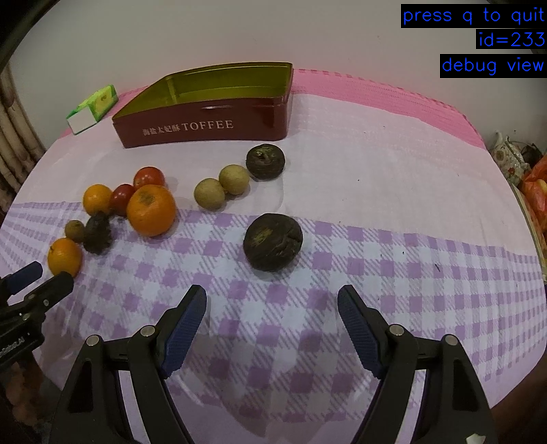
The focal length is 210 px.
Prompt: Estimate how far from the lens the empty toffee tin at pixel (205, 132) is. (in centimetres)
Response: 20.5 cm

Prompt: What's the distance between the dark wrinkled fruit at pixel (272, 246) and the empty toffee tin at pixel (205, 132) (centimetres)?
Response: 16.4 cm

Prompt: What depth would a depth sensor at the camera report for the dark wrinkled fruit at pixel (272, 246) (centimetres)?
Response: 11.6 cm

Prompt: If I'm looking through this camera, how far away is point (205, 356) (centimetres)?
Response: 10.5 cm

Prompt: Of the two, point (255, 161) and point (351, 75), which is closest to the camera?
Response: Point (255, 161)

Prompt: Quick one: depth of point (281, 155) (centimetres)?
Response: 17.1 cm

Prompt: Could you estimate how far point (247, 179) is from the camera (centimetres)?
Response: 16.0 cm

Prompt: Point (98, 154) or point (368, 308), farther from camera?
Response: Point (98, 154)

